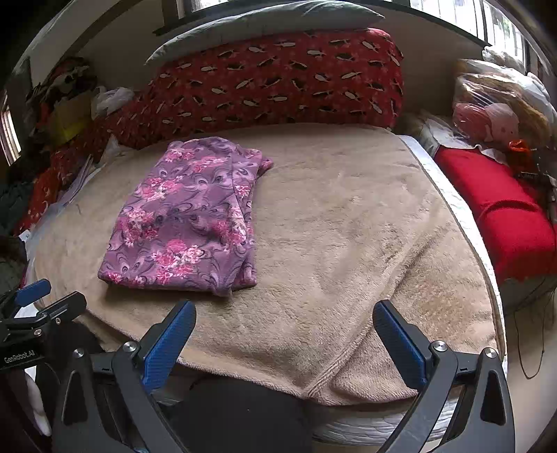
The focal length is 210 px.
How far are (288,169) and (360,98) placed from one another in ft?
1.19

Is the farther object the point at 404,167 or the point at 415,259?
the point at 404,167

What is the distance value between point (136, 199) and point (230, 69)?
0.44m

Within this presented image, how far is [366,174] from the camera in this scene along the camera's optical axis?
31.9cm

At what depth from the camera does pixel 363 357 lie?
0.16m

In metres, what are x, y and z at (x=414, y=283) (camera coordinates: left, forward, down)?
(-0.143, 0.193, 0.052)

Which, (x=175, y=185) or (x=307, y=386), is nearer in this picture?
(x=307, y=386)

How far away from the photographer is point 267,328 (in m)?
0.20

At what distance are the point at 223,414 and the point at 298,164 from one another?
1.174 feet

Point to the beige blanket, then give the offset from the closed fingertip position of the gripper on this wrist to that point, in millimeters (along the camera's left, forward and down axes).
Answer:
(348,227), offset (-82, 124, -46)

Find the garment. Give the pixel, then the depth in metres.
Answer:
[188,216], 0.251 metres

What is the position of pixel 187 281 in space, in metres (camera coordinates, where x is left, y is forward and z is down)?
(0.102, 0.214, 0.051)

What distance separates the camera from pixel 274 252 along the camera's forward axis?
249 millimetres

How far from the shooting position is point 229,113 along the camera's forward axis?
54.6 centimetres

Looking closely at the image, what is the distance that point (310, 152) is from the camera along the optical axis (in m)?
0.38

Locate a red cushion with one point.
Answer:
(501, 208)

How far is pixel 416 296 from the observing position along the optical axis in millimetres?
183

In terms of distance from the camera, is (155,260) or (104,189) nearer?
(155,260)

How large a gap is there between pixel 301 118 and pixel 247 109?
158 mm

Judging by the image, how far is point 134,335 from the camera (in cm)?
19.2
